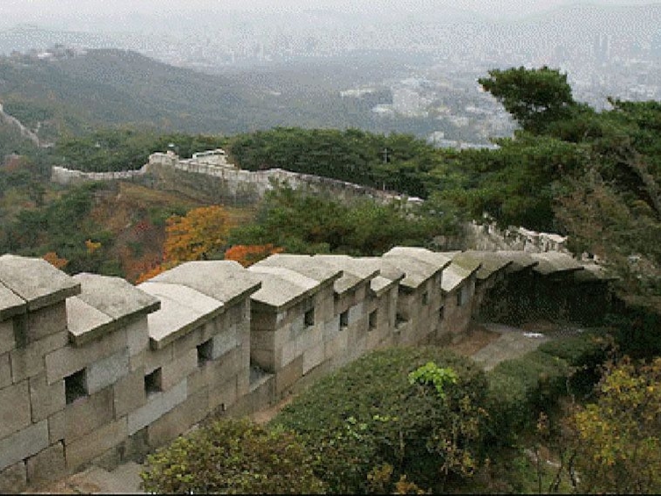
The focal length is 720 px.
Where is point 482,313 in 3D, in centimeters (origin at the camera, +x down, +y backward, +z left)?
(112, -1234, -258)

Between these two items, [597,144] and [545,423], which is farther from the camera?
[597,144]

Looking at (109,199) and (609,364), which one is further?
(109,199)

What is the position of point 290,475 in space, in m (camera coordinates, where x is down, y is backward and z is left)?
(1.35, -4.25, 0.24)

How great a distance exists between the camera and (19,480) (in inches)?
180

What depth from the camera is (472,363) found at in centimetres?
621

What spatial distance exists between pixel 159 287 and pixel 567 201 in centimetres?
547

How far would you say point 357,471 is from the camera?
491cm

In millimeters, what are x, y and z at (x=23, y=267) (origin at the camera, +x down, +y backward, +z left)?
(125, -4575, 1997)

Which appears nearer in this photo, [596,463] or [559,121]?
[596,463]

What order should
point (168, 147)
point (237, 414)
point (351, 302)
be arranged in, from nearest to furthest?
point (237, 414)
point (351, 302)
point (168, 147)

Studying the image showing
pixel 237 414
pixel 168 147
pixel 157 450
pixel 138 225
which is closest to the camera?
pixel 157 450

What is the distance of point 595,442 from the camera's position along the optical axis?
219 inches

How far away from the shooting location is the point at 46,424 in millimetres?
4643

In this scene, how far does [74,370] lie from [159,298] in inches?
41.7

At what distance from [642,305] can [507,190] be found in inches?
160

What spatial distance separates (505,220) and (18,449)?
9220 millimetres

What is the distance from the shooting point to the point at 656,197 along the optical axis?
8171mm

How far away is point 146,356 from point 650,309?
5.40 m

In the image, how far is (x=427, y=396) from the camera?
18.2 ft

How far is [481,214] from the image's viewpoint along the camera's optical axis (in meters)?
12.6

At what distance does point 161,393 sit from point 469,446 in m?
2.43

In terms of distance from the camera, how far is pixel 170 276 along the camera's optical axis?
6232mm
